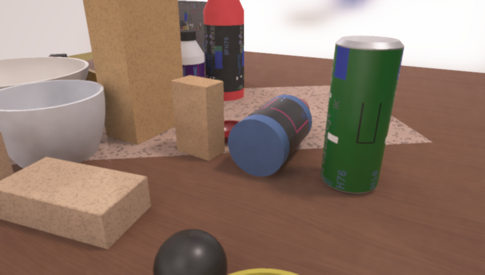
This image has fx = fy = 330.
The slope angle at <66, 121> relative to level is 85 degrees.
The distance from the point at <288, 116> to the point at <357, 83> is 0.089 m.
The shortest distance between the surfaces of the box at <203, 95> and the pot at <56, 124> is 0.076 m.
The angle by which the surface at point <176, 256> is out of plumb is 55 degrees.
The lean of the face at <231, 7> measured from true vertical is 26 degrees.
